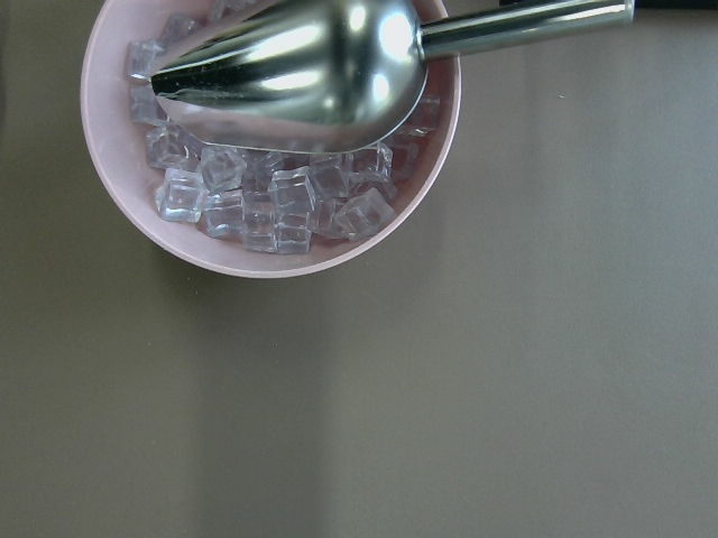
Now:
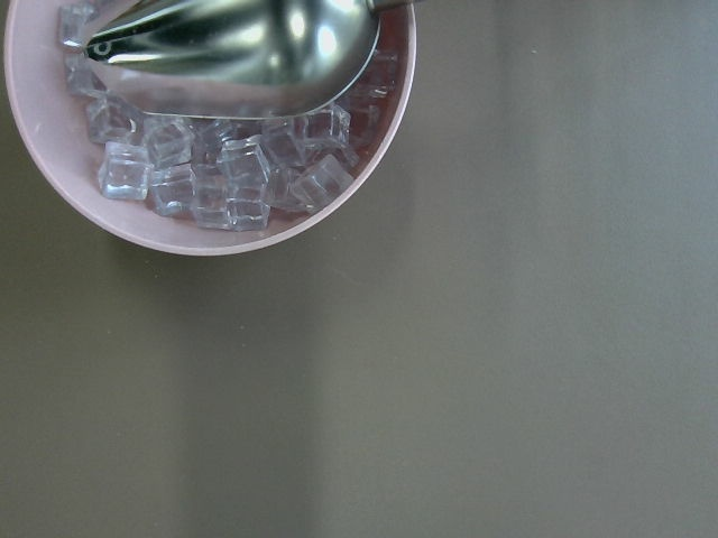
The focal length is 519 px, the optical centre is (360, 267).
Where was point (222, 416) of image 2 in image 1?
[253, 429]
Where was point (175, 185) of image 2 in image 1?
[227, 210]
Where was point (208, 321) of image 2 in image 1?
[243, 337]
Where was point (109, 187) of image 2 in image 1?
[167, 210]
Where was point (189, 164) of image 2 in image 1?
[239, 190]
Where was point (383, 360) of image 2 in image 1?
[409, 381]
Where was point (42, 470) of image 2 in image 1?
[77, 475]
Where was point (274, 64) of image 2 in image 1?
[328, 106]
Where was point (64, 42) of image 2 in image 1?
[131, 74]
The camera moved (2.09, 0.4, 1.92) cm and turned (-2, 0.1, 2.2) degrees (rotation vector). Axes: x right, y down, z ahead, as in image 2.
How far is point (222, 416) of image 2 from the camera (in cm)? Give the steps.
Same point in image 1: (253, 429)
Lens distortion: small
Without the rotation = (253, 429) rotated by (2, -0.1, -2.2) degrees = (259, 413)
Parallax in x = 259 − 222 = 37 px
Pixels from centre = 259 − 360 = -101 px
Depth = (focal length × move right − pixels from centre × move ahead) / parallax = (519 × 2.09 − (-101) × 1.92) / 37 = (1084.71 − (-193.92)) / 37 = 1278.63 / 37 = 34.6 cm
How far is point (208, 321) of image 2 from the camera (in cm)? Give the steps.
Same point in image 1: (243, 337)
Lens distortion: small
Without the rotation = (243, 337) rotated by (2, -0.1, -2.2) degrees = (245, 323)
Parallax in x = 245 − 208 = 37 px
Pixels from centre = 245 − 360 = -115 px
Depth = (focal length × move right − pixels from centre × move ahead) / parallax = (519 × 2.09 − (-115) × 1.92) / 37 = (1084.71 − (-220.8)) / 37 = 1305.51 / 37 = 35.3 cm
